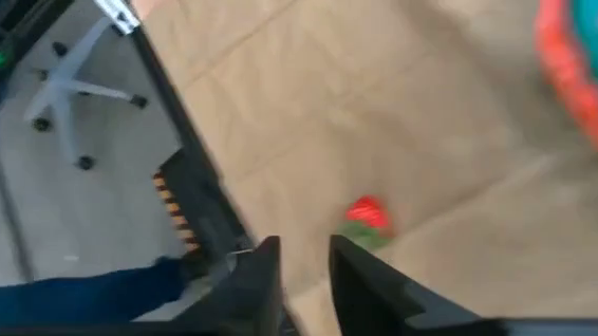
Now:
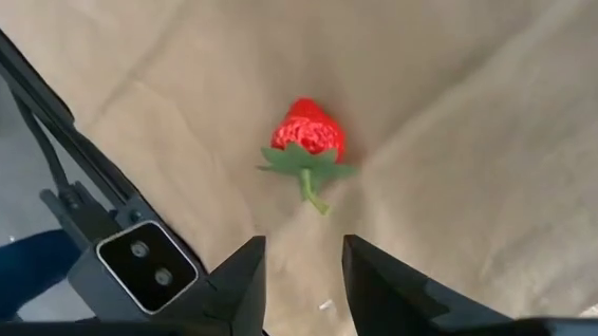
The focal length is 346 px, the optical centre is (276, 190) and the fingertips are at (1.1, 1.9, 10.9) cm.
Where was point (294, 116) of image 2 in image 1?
[360, 205]
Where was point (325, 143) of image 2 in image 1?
[378, 222]
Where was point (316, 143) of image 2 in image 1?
[371, 221]
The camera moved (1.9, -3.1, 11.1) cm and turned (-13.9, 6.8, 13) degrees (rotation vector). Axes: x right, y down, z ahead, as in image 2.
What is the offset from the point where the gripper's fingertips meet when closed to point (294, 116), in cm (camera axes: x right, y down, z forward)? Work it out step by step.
In image 1: (360, 205)
Lens distortion: small
Without the rotation = (360, 205) rotated by (13.9, -6.8, -13) degrees = (311, 106)
Shift in x = 311 - 294 = 17 px
Pixels from centre = 311 - 276 = 35 px
Depth = (focal length · move right - pixels from centre · move ahead) / shift = (346 · 1.9 - 35 · 11.1) / 17 = (657.4 - 388.5) / 17 = 268.9 / 17 = 15.8 cm
Right of the camera = (x - centre x) · depth / focal length = (294 - 276) · 15.8 / 346 = 0.8 cm
Down from the camera = (y - centre y) · depth / focal length = (116 - 190) · 15.8 / 346 = -3.4 cm
Offset = (right, down, depth) - fingertips = (0.8, -3.4, 15.8) - (1.1, 1.9, 10.9) = (-0.3, -5.3, 4.9) cm
If I closed now, would that point be between the fingertips? no
